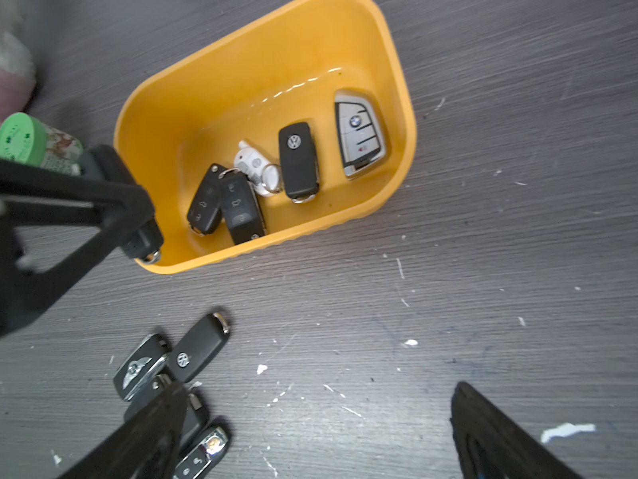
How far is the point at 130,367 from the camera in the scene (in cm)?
27.6

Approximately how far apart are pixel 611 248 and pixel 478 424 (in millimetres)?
195

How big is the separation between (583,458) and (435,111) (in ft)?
0.845

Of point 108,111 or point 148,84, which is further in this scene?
point 108,111

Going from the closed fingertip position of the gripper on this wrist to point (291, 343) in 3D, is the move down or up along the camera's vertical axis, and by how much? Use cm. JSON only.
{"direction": "down", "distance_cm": 3.8}

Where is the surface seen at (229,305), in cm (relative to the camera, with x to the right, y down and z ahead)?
(-8.9, 6.2, 27.3)

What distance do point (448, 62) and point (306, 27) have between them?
0.123 meters

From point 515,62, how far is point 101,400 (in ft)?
1.698

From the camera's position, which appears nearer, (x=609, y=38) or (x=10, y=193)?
(x=10, y=193)

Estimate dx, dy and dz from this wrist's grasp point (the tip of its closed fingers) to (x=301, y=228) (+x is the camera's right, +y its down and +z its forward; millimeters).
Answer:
(-15, -58, 90)

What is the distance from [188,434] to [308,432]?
111 millimetres

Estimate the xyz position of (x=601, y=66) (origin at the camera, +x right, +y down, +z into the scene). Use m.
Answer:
(0.211, -0.120, 0.193)

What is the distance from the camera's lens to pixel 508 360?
19.3 centimetres

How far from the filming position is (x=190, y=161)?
0.955 feet

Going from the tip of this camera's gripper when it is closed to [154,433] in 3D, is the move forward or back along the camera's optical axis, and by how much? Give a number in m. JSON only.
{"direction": "back", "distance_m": 0.018}

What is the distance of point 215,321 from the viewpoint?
26.0 centimetres

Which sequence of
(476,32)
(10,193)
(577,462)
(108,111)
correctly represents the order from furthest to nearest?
(108,111) > (476,32) > (577,462) > (10,193)

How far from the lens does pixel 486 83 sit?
0.217 m

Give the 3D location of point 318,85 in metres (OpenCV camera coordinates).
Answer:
(0.000, -0.137, 0.257)

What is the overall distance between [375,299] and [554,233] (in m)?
0.140

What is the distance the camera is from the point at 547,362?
0.186m

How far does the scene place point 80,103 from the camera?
0.374m

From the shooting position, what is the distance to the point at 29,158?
0.303 meters

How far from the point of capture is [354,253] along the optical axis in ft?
0.777

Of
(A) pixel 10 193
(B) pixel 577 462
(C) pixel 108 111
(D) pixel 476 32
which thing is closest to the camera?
(A) pixel 10 193

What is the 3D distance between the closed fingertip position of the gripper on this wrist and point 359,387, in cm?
14.8

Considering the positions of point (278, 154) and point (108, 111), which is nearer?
point (278, 154)
